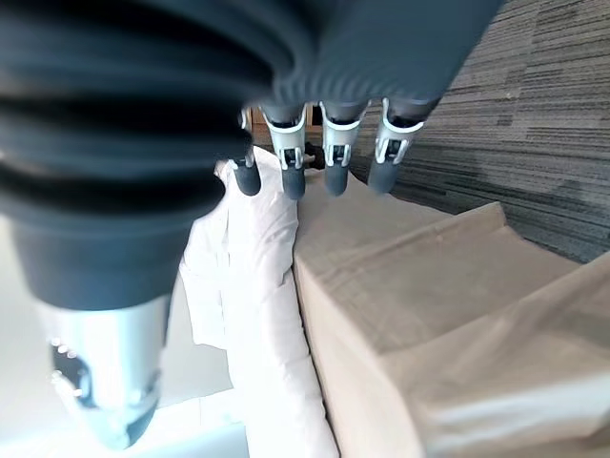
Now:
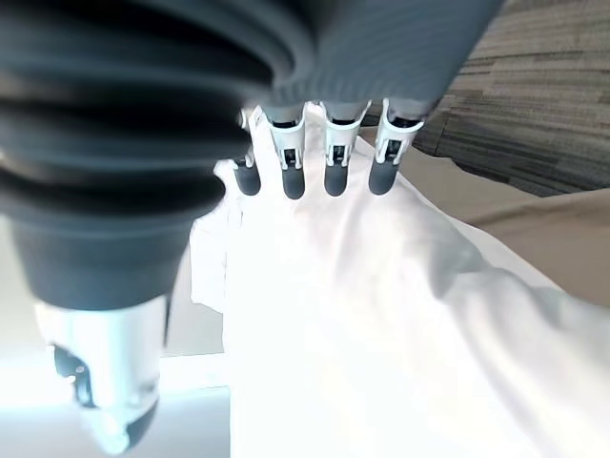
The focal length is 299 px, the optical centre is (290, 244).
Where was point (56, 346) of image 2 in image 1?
on the gripper
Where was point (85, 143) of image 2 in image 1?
on the gripper
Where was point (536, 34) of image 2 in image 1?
hidden
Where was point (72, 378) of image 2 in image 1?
on the gripper
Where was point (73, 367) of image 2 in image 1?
on the gripper
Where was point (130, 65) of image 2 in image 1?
on the gripper
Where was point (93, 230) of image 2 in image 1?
on the gripper
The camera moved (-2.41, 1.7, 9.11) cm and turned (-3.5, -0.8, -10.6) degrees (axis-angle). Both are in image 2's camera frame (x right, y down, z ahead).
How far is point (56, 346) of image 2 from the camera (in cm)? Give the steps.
In image 1: it moves with the camera, so can't triangulate
Depth ≈ 7.8 cm
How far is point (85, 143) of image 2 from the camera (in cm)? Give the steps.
In image 1: it moves with the camera, so can't triangulate
Depth ≈ 5.1 cm
